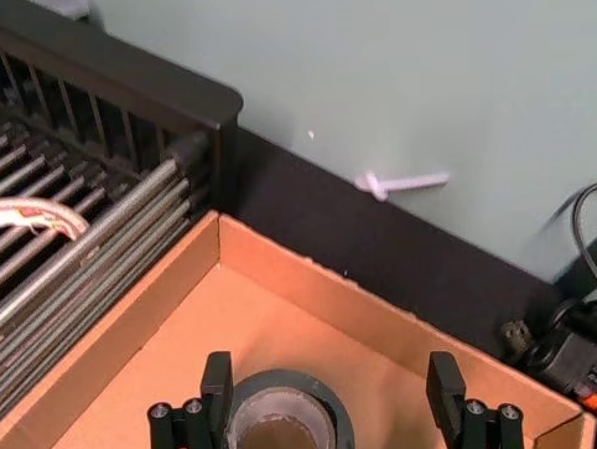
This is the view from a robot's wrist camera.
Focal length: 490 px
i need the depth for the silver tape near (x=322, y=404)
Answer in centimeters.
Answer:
I'd say 21 cm.
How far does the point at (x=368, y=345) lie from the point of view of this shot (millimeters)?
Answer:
263 mm, roughly.
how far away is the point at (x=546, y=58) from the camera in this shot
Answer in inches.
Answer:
9 in.
